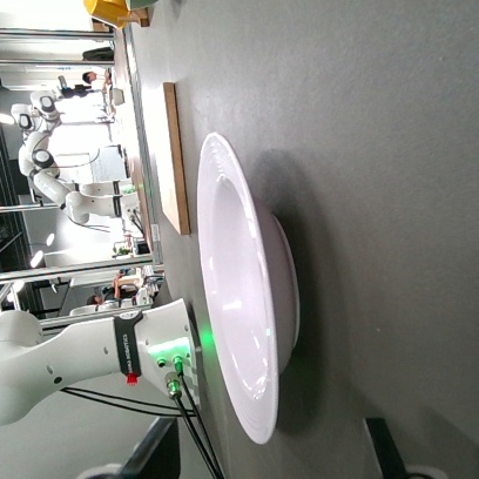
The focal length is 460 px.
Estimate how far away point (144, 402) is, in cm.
100.4
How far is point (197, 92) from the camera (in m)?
0.51
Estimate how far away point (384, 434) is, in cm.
14.0
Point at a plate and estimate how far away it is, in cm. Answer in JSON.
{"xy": [245, 255], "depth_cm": 36.4}
